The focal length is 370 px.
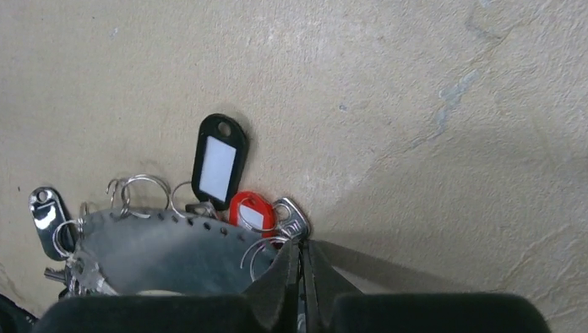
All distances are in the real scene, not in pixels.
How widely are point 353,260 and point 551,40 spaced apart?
0.10 m

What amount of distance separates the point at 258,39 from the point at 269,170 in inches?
2.01

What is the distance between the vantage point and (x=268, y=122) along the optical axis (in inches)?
5.77

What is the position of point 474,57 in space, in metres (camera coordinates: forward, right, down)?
(0.106, 0.053, -0.032)

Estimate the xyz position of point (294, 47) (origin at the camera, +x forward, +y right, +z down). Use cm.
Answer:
(13.3, 0.0, -4.3)

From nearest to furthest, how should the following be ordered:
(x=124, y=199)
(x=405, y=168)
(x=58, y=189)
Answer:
(x=405, y=168)
(x=124, y=199)
(x=58, y=189)

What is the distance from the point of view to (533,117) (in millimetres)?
103

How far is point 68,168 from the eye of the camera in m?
0.22

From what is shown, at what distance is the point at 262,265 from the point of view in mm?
160

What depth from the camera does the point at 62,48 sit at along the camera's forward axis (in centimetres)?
19.5

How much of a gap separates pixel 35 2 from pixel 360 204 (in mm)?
197

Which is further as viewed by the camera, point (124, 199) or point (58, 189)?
point (58, 189)

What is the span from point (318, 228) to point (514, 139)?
0.08 m

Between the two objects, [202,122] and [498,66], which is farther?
[202,122]

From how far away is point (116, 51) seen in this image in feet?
0.58

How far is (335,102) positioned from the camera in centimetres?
13.0

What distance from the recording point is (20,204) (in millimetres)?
265

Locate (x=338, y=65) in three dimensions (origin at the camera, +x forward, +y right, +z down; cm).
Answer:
(12.7, 1.5, -3.5)

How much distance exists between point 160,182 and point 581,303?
0.584 ft

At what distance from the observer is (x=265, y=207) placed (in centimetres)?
15.2

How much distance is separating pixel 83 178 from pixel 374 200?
0.575 feet

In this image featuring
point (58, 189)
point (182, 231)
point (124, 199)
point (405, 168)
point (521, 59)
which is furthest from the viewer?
point (58, 189)

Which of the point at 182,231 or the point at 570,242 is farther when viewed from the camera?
the point at 182,231
